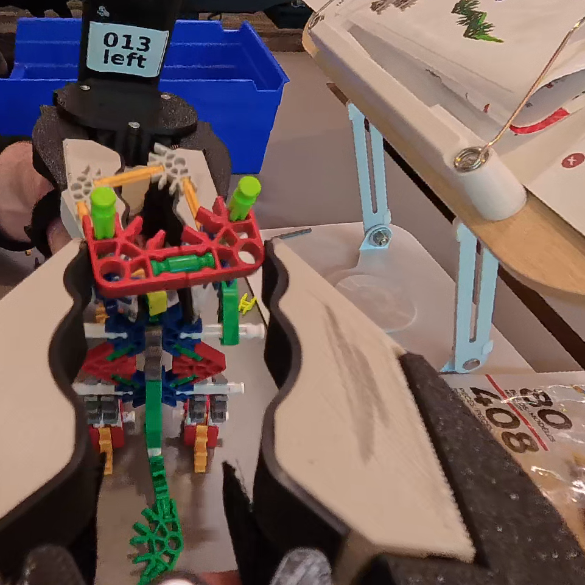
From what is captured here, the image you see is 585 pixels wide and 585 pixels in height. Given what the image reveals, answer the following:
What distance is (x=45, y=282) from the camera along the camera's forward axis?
0.10 metres

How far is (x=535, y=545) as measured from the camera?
0.07m

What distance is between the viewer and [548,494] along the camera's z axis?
29.4 cm

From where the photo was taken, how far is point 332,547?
0.07 m

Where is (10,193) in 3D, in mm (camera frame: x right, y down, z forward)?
(-203, -71, 313)

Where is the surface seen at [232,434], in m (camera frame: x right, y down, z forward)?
(-0.040, 0.086, 0.293)

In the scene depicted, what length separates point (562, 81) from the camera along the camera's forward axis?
0.728ft

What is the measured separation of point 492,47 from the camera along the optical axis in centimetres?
23.5

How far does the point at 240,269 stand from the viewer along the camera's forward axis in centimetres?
12.7

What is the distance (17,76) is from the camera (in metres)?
0.53

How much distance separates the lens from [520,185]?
0.21m

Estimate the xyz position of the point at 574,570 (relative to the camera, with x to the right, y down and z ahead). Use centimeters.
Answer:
(3.2, 3.4, 6.9)
